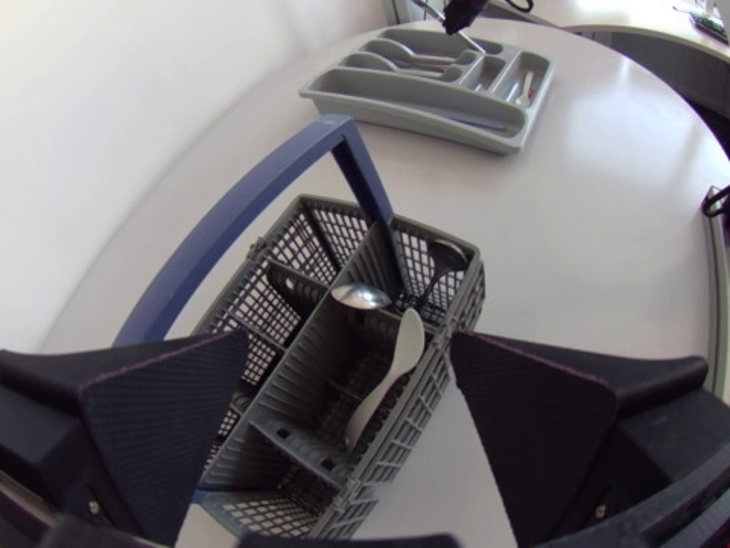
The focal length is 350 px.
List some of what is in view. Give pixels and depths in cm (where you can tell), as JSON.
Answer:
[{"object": "lattice-mesh plastic basket", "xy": [330, 250]}, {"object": "blue handle", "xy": [233, 221], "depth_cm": 12.6}]

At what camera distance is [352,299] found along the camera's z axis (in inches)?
8.11

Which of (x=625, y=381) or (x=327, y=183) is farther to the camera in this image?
(x=327, y=183)

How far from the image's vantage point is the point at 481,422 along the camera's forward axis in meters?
0.089

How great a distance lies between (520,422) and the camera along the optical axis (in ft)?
0.227

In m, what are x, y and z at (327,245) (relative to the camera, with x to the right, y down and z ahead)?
(-0.032, -0.024, 0.296)

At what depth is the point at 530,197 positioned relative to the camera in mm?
356

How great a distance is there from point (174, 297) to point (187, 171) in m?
0.558

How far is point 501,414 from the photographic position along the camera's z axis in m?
0.078

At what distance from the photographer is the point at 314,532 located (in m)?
0.147

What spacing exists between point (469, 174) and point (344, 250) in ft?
0.671

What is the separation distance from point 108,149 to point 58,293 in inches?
11.34

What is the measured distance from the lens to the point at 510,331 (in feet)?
0.945

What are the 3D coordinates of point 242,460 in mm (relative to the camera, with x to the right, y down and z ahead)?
(-80, 127, 197)

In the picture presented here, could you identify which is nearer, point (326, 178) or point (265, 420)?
point (265, 420)

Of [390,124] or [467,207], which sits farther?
[390,124]

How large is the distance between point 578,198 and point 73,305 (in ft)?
2.621

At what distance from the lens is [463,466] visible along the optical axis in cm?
23.9
